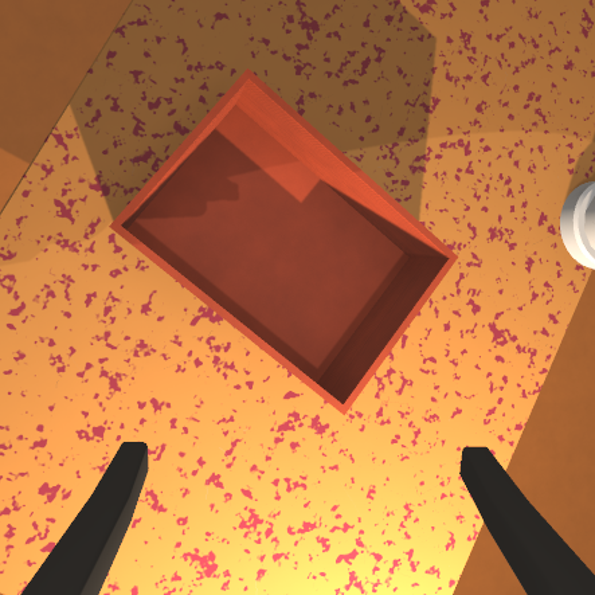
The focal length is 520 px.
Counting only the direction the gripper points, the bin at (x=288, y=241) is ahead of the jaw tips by 321 mm.
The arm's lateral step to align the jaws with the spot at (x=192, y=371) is 76 mm left.
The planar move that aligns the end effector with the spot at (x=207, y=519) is 63 mm left and 249 mm down.
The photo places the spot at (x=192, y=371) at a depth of 438 mm.
